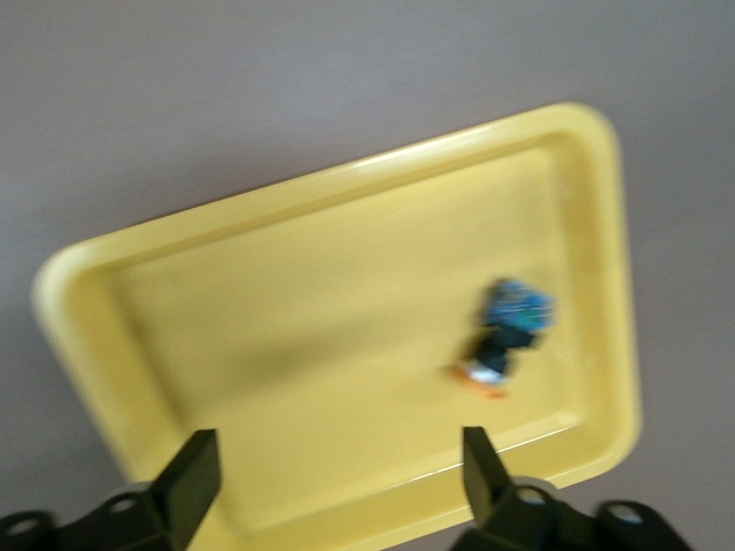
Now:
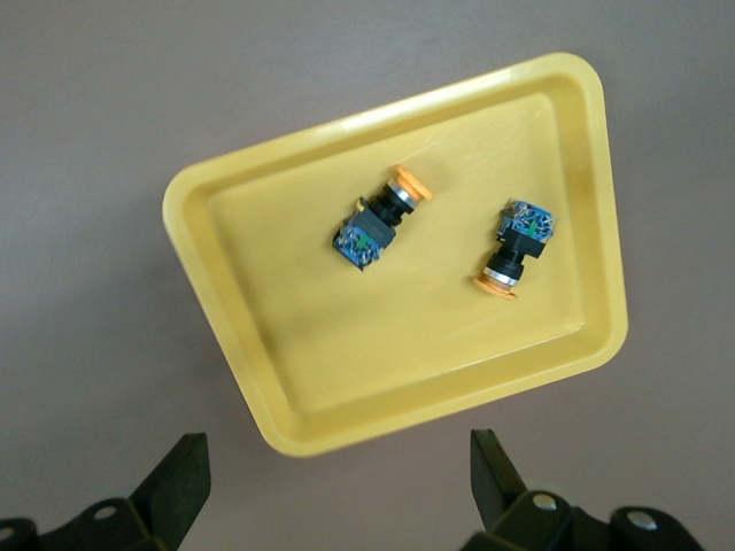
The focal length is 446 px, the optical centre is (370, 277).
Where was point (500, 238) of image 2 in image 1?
[484, 323]
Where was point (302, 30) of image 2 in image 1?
[230, 66]
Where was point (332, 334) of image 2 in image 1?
[278, 438]
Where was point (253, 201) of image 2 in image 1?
[171, 281]
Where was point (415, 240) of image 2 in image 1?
[381, 325]
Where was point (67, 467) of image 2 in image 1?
out of view
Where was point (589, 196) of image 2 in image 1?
[596, 276]
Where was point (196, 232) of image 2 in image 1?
[92, 325]
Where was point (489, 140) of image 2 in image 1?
[473, 205]
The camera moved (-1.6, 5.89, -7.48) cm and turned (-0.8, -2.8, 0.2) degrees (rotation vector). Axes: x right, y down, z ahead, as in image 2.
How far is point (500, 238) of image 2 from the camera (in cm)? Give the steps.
In image 1: (484, 323)
Lens distortion: small
Without the rotation = (484, 323) rotated by (0.8, 2.8, -0.2) degrees = (508, 317)
Disparity in y = 317 - 238 = 79 px
Pixels from centre = 317 - 277 = 40 px
Depth = (focal length * move down - pixels from centre * move ahead) / disparity = (446 * 5.89 - 40 * (-7.48)) / 79 = (2626.94 - (-299.2)) / 79 = 2926.14 / 79 = 37.0 cm
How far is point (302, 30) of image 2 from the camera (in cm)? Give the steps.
In image 1: (230, 66)
Lens distortion: small
Without the rotation = (230, 66) rotated by (0.8, 2.8, -0.2) degrees = (252, 62)
Disparity in x = 252 - 302 = -50 px
Pixels from centre = 252 - 370 = -118 px
Depth = (focal length * move right - pixels from centre * move ahead) / disparity = (446 * (-1.6) - (-118) * (-7.48)) / (-50) = (-713.6 - 882.64) / (-50) = -1596.24 / (-50) = 31.9 cm
